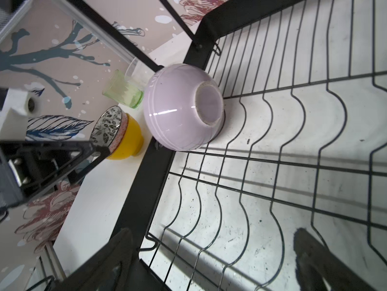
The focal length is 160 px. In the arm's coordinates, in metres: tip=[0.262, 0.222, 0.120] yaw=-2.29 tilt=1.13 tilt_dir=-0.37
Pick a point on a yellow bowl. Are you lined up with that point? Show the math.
Yellow bowl: at (130, 140)
Spot straight below the gripper: (272, 241)
Error right in the picture ≈ -0.271 m
Error up in the picture ≈ 0.192 m
Picture right, in the arm's axes = (cos(yaw), sin(yaw)) = (cos(-2.29), sin(-2.29)) = (-0.659, -0.752)
Picture up, in the arm's axes = (-sin(yaw), cos(yaw)) = (0.752, -0.659)
Move = error right * picture right + error up * picture up = -0.271 * (-0.659, -0.752) + 0.192 * (0.752, -0.659) = (0.323, 0.077) m
Goal = tip + move = (0.262, 0.222) + (0.323, 0.077) = (0.585, 0.299) m
Distance to move = sqrt(0.323^2 + 0.077^2) = 0.332 m
Lined up (within 0.02 m)? 0.332 >= 0.02, so no
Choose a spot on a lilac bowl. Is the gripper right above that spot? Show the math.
Lilac bowl: at (180, 108)
Spot straight below the gripper: (272, 241)
Error right in the picture ≈ -0.047 m
Error up in the picture ≈ 0.121 m
Picture right, in the arm's axes = (cos(yaw), sin(yaw)) = (cos(-2.29), sin(-2.29)) = (-0.659, -0.752)
Picture up, in the arm's axes = (-sin(yaw), cos(yaw)) = (0.752, -0.659)
Move = error right * picture right + error up * picture up = -0.047 * (-0.659, -0.752) + 0.121 * (0.752, -0.659) = (0.122, -0.044) m
Goal = tip + move = (0.262, 0.222) + (0.122, -0.044) = (0.384, 0.178) m
Distance to move = sqrt(0.122^2 + (-0.044)^2) = 0.130 m
Lined up (within 0.02 m)? 0.130 >= 0.02, so no
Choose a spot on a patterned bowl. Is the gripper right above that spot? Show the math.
Patterned bowl: at (108, 126)
Spot straight below the gripper: (272, 241)
Error right in the picture ≈ -0.349 m
Error up in the picture ≈ 0.246 m
Picture right, in the arm's axes = (cos(yaw), sin(yaw)) = (cos(-2.29), sin(-2.29)) = (-0.659, -0.752)
Picture up, in the arm's axes = (-sin(yaw), cos(yaw)) = (0.752, -0.659)
Move = error right * picture right + error up * picture up = -0.349 * (-0.659, -0.752) + 0.246 * (0.752, -0.659) = (0.415, 0.100) m
Goal = tip + move = (0.262, 0.222) + (0.415, 0.100) = (0.677, 0.322) m
Distance to move = sqrt(0.415^2 + 0.100^2) = 0.427 m
Lined up (within 0.02 m)? 0.427 >= 0.02, so no
